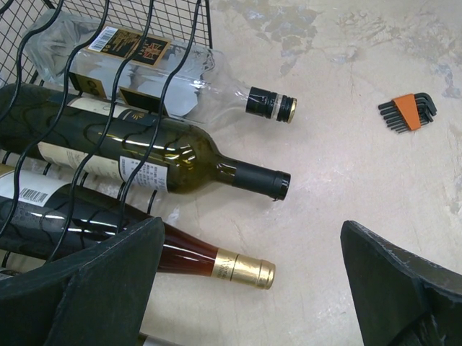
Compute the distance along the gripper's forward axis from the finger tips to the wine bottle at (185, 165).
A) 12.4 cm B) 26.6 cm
A) 12.4 cm
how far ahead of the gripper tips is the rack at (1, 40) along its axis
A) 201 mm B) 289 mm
B) 289 mm
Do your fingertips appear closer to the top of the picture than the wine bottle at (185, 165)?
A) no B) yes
A) no
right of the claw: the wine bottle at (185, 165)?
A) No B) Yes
A) No
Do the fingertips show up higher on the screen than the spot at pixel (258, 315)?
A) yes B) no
A) yes
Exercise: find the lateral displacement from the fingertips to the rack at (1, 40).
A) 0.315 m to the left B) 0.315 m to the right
A) 0.315 m to the left
